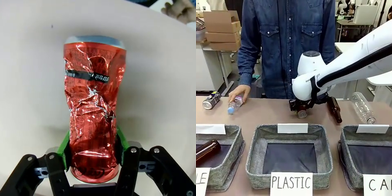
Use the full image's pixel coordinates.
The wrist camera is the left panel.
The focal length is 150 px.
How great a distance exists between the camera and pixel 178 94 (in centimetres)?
13.6

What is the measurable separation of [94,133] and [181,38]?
12.2 centimetres

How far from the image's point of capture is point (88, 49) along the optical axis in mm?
102

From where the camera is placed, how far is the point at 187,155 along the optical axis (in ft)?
0.514

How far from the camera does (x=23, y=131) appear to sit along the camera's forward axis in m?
0.150

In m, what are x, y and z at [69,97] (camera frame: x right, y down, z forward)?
(-0.022, -0.001, 0.115)

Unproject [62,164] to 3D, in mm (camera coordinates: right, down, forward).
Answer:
(-25, 48, 98)

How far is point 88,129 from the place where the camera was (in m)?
0.114

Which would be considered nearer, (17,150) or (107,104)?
(107,104)

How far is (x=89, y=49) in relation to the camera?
4.01 inches

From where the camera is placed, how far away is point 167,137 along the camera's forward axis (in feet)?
0.497

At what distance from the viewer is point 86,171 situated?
11.6 centimetres

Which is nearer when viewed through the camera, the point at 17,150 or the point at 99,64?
the point at 99,64

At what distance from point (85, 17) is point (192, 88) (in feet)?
0.419

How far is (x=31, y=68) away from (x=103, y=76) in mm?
75

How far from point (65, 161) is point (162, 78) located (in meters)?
0.115
